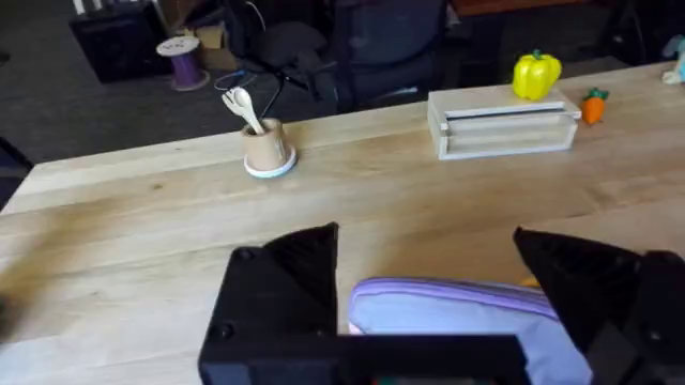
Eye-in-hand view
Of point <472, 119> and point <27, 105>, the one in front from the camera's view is point <472, 119>.
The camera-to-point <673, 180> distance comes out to 0.48 m.
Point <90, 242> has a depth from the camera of 0.51 m.
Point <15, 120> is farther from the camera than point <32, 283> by 1.85 m.
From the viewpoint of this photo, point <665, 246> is 0.42 m away.
